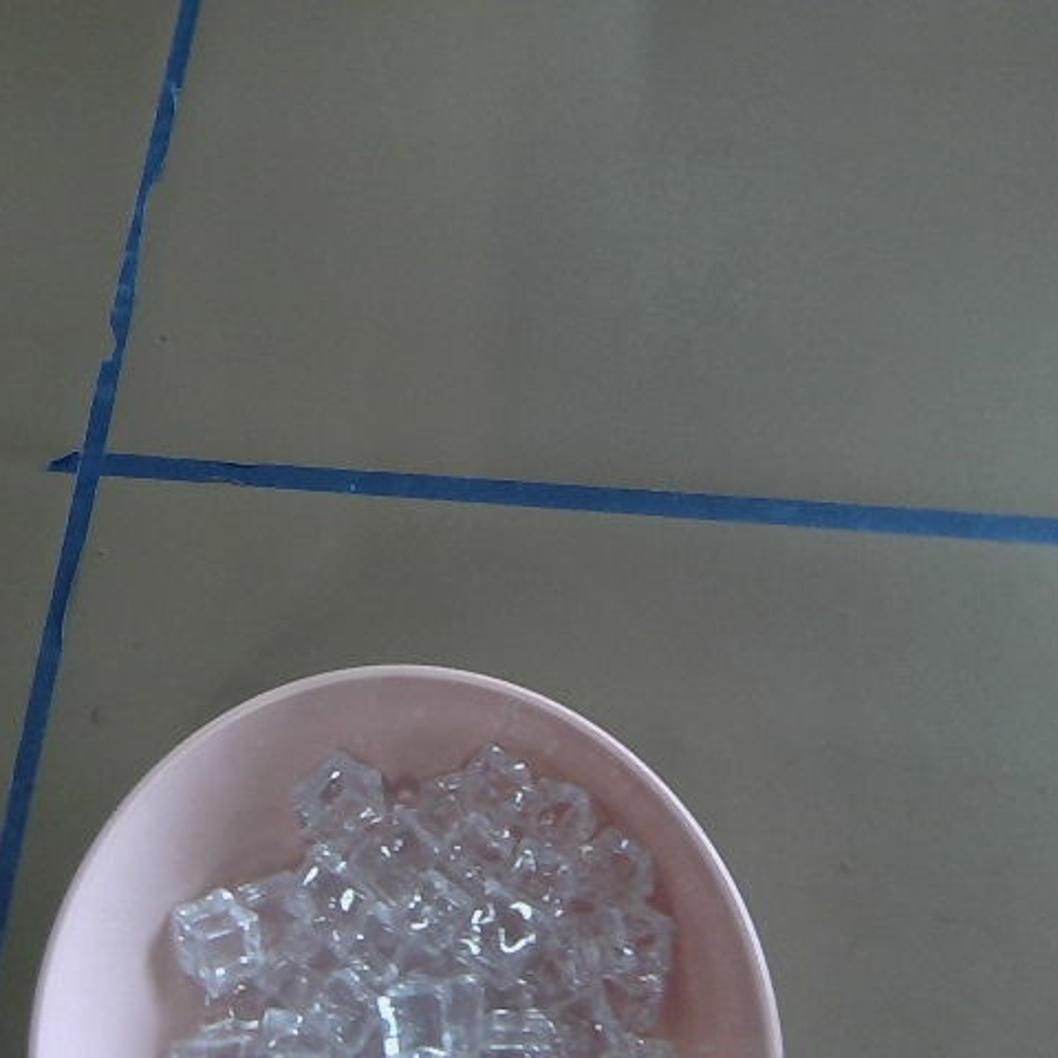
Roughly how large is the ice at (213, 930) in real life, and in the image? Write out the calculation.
Real size ≈ 2.9 cm
Endpoints: (199, 899), (237, 981)
Size in the image = √((237 - 199)² + (981 - 899)²) = 90 px
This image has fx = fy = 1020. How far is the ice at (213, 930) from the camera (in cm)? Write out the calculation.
Depth = focal length × real size / size in the image = 1020 × 2.9 / 90 = 32.9 cm
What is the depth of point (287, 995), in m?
0.324
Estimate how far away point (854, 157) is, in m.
0.416
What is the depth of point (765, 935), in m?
0.351
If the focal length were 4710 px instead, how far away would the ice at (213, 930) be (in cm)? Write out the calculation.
Depth = focal length × real size / size in the image = 4710 × 2.9 / 90 = 151.8 cm
